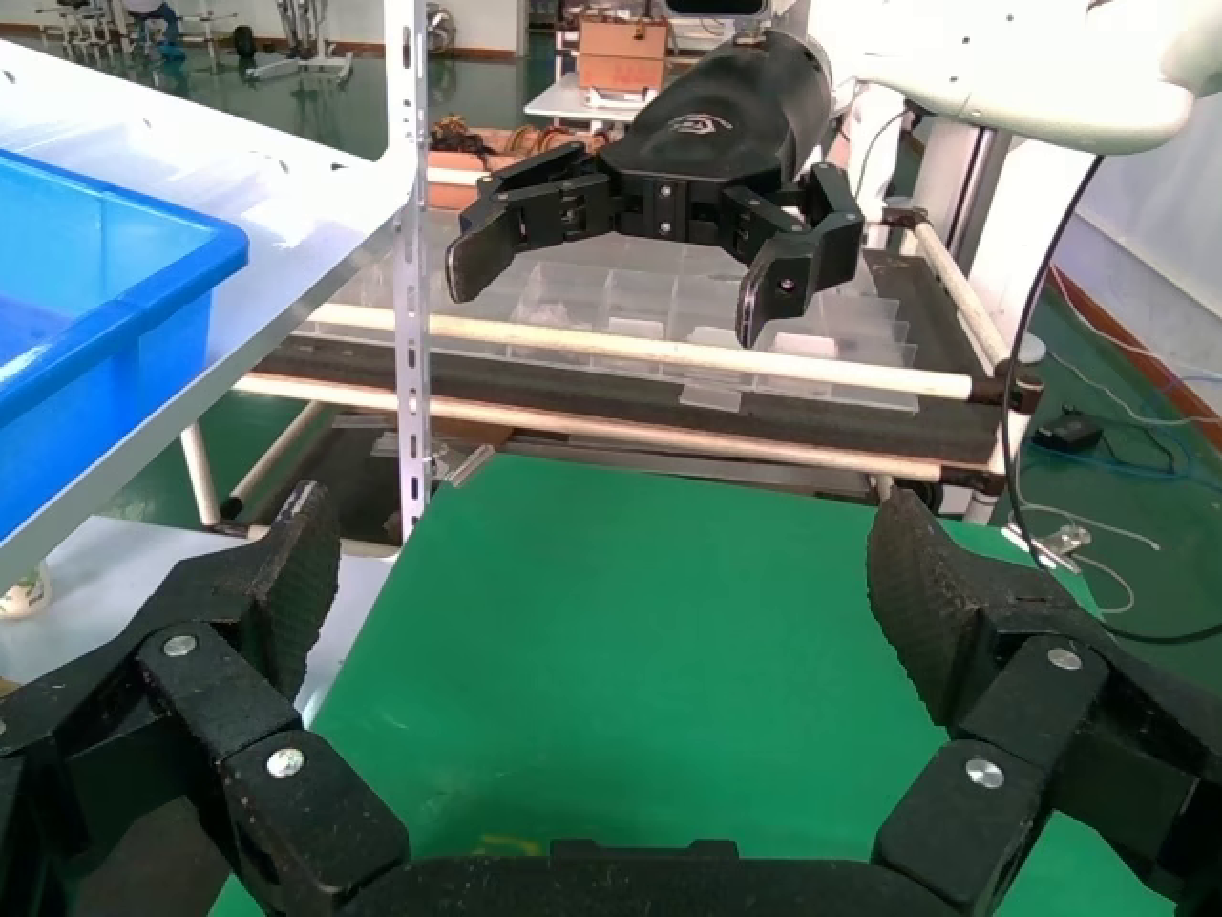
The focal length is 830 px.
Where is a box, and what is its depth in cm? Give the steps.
Position in the image: (619, 46)
Edge pixels: (579, 54), (665, 57)
Size in pixels = √((665 − 579)² + (57 − 54)²) = 86 px
Real size ≈ 27.0 cm
Distance = focal length × real size ÷ size in pixels = 830 × 27.0 ÷ 86 = 260.6 cm
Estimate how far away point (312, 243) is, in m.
0.539
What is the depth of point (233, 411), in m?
2.106
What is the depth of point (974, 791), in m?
0.083
